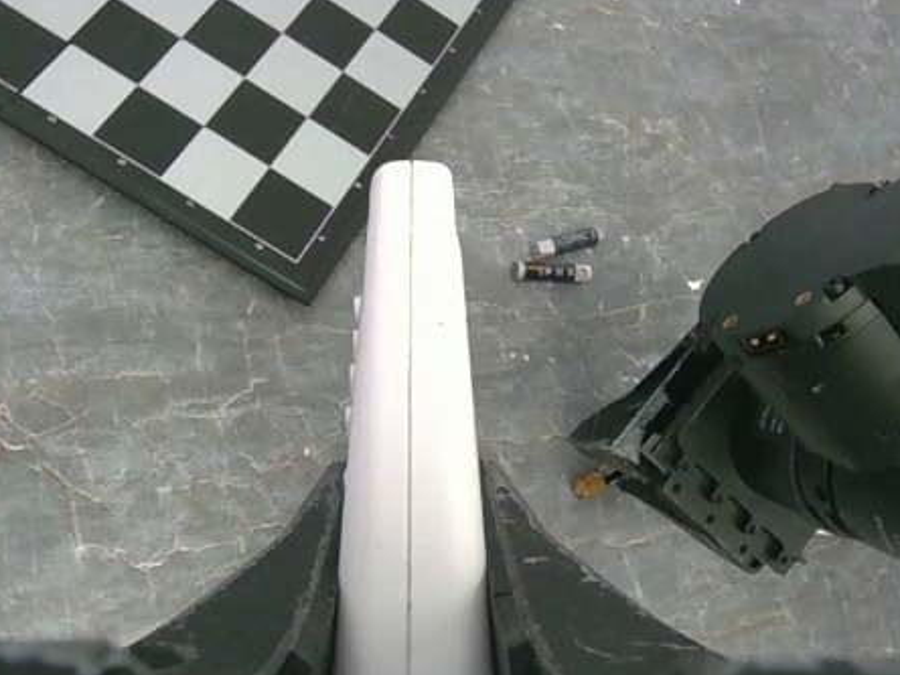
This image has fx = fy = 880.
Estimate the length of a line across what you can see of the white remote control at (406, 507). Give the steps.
Real size ≈ 1.6 cm
Opposite edges: (343, 507), (481, 507)
Size in pixels = 481 - 343 = 138 px
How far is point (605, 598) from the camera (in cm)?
9.1
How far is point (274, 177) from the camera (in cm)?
40.7
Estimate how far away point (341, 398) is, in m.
0.40
